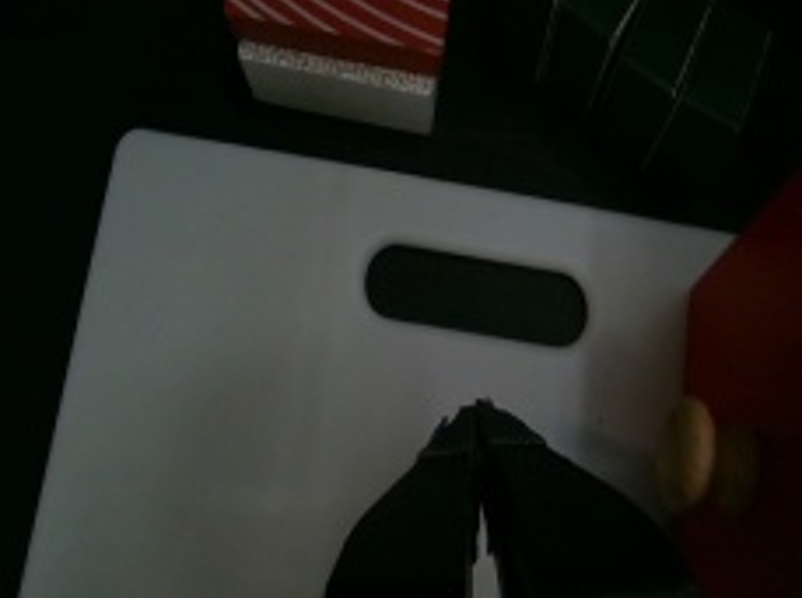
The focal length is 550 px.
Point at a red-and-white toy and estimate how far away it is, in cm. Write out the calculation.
Pixel: (344, 22)
Edges: (225, 13), (442, 55)
Size in the image = sqrt((442 - 225)^2 + (55 - 13)^2) = 221 px
True size ≈ 8.1 cm
Depth = focal length * true size / size in the image = 550 * 8.1 / 221 = 20.2 cm
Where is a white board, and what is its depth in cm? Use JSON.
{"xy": [250, 379], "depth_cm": 20.1}
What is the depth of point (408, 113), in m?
0.221
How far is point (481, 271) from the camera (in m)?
0.215
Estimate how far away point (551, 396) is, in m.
0.206
